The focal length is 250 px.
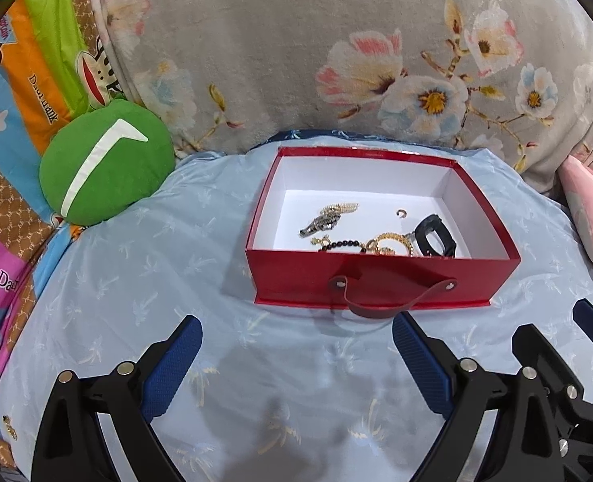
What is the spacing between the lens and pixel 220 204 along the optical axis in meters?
0.442

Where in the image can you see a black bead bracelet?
(341, 244)

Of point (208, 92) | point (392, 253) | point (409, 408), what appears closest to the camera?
point (409, 408)

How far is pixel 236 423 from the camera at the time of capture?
7.47 inches

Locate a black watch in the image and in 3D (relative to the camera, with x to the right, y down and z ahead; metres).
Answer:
[436,236], at (0.230, -0.008, 0.361)

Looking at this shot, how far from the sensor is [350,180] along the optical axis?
438 millimetres

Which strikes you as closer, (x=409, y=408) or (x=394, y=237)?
(x=409, y=408)

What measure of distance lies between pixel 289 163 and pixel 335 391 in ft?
1.183

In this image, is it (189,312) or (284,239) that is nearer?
(189,312)

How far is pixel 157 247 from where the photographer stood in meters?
0.374

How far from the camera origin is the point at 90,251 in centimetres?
37.2

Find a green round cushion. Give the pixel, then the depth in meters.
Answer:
[103,168], 0.414 meters

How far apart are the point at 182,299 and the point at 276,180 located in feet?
0.742

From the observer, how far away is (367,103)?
46.6cm

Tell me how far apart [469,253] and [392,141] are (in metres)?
0.303

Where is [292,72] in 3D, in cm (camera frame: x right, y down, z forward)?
(-0.7, -34.0, 41.7)

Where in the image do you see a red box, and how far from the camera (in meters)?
[380,277], 0.243 meters

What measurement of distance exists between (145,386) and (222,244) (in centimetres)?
32.3

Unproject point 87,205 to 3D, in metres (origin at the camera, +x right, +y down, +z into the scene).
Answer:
(-0.463, -0.080, 0.402)

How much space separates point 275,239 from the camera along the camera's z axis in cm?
37.4

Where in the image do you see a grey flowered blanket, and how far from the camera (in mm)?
(336,63), 393 mm

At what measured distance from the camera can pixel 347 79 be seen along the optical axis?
16.53 inches

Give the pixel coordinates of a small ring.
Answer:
(401, 213)
